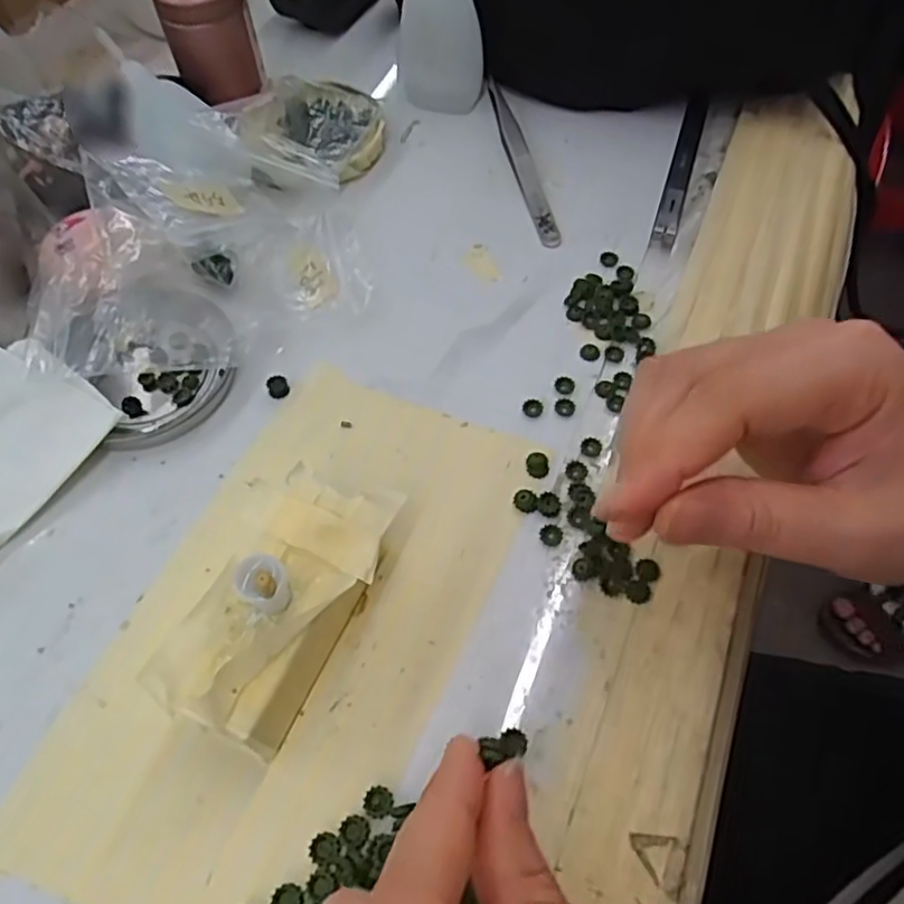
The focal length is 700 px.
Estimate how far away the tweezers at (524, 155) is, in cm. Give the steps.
Opposite edges: (489, 80), (555, 247)
Real span across the line of sight ≈ 9.3 cm
Apparent span = sqrt((555 - 489)^2 + (247 - 80)^2) = 180 px
Depth = focal length * real span / apparent span = 700 * 9.3 / 180 = 36.2 cm
